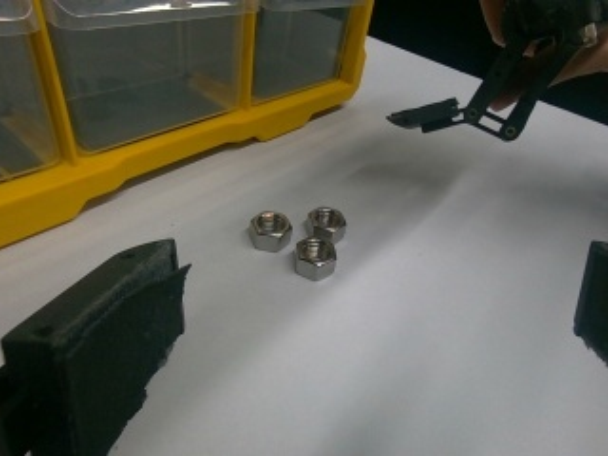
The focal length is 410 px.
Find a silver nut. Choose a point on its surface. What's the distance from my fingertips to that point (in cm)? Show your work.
Where the fingertips would meet: at (377, 255), depth ≈ 11.4 cm
Silver nut: at (325, 223), depth ≈ 24.5 cm
Forward = object depth - fingertip depth = 24.5 - 11.4 = 13.1 cm
Right of the fingertips ≈ -1.9 cm
Down from the fingertips ≈ -1.0 cm
Straight-line distance = √(forward² + right² + down²) = √(13.1² + (-1.9)² + (-1.0)²) = 13.3 cm
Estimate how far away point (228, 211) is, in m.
0.246
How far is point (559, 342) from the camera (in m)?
0.221
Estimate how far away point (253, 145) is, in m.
0.308
